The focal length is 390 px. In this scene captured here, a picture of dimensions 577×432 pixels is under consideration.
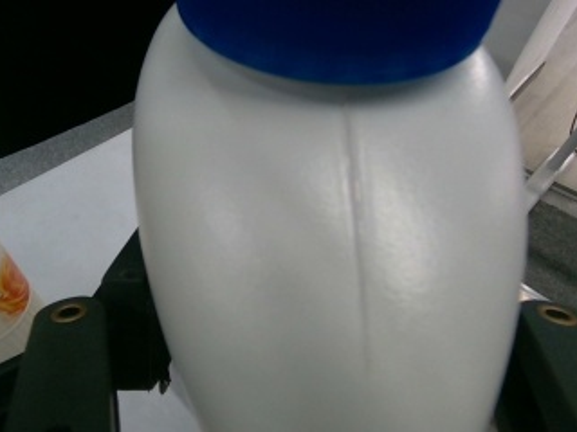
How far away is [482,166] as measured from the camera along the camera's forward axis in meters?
0.068

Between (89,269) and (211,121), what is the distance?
0.357m

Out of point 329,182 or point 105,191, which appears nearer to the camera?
point 329,182

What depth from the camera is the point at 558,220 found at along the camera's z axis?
1393 mm

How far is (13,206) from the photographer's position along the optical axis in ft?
1.327

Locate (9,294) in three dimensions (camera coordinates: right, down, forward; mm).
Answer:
(-153, 43, 200)

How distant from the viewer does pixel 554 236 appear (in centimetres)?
134.5

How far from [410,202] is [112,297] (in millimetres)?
57

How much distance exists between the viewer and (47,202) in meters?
0.413

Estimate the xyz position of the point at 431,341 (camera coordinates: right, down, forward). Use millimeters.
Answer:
(21, 19, 60)

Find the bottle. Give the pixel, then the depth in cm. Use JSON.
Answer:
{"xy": [329, 243], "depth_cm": 5.9}

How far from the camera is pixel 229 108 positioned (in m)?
0.065

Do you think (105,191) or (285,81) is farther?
(105,191)

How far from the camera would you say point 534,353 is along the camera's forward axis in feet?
0.220

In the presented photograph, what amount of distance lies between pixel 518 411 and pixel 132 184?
0.441 metres

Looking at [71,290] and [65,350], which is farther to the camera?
[71,290]

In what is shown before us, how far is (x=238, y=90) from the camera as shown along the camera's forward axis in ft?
0.217

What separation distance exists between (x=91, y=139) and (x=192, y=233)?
5.296ft
